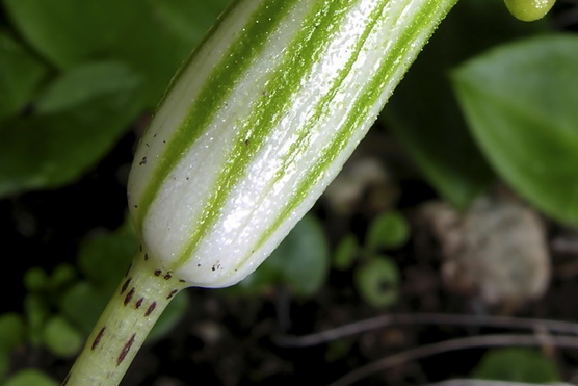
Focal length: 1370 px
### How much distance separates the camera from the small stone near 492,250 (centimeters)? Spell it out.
Fifteen centimetres

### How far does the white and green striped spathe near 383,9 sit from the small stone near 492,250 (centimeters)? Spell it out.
Seven centimetres

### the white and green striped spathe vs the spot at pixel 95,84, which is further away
The spot at pixel 95,84

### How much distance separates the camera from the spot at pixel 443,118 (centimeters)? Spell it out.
Fifteen centimetres

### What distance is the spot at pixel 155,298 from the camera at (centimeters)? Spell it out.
Ten centimetres

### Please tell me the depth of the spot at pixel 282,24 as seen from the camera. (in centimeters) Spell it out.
Nine centimetres

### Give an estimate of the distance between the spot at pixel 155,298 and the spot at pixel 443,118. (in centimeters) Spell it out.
Six centimetres

